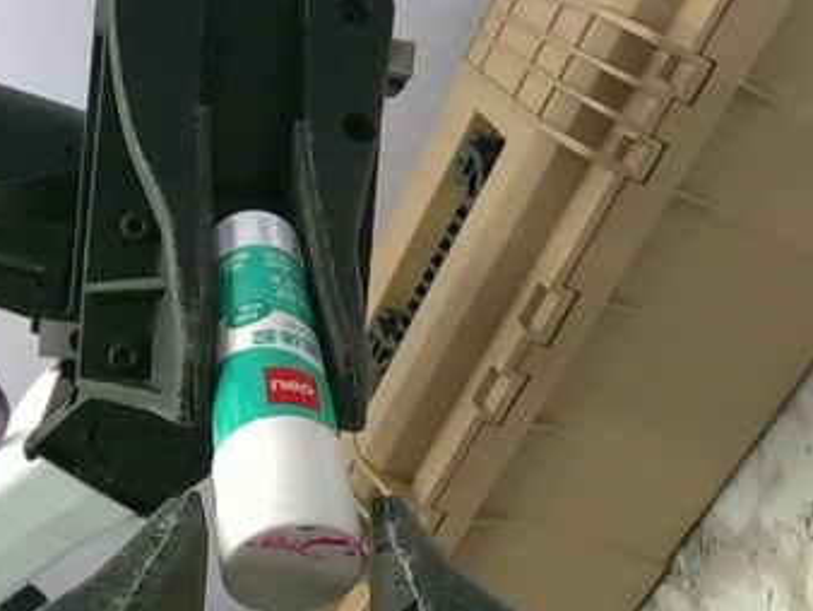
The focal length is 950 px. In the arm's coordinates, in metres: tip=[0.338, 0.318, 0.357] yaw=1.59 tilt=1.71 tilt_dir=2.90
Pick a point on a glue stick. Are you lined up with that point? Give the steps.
Glue stick: at (275, 395)
Where the gripper would land if it went straight down: right of the picture
Error right in the picture ≈ 0.019 m (measured in the arm's xy plane; from this camera angle, the point appears left of the landing spot)
Error up in the picture ≈ 0.002 m
Picture right, in the arm's axes = (cos(yaw), sin(yaw)) = (cos(1.59), sin(1.59)) = (-0.019, 1.000)
Picture up, in the arm's axes = (-sin(yaw), cos(yaw)) = (-1.000, -0.019)
Move = error right × picture right + error up × picture up = 0.019 × (-0.019, 1.000) + 0.002 × (-1.000, -0.019) = (-0.002, 0.019) m
Target = tip + move = (0.338, 0.318) + (-0.002, 0.019) = (0.336, 0.337) m
Distance to move = √((-0.002)² + 0.019²) = 0.019 m
Lined up (within 0.02 m)? 0.019 < 0.02, so yes
